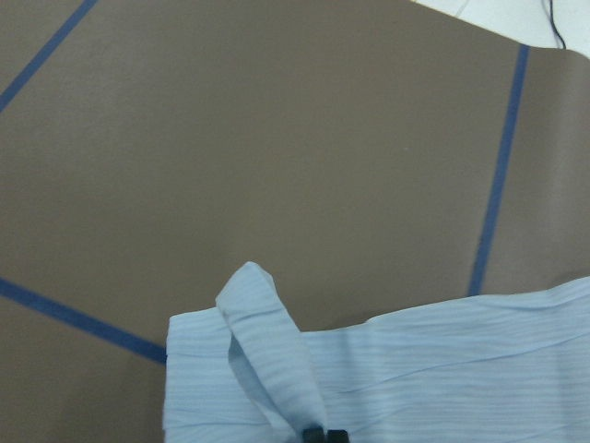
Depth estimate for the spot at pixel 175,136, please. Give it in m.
Close to 0.331 m.
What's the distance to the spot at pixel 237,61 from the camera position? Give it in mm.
Estimated at 369 mm.
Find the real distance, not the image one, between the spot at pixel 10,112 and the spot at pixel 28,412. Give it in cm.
21.6 cm or so.
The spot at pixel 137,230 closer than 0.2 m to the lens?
No
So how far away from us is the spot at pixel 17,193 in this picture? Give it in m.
Roughly 0.297 m from the viewpoint.
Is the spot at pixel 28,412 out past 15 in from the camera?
No
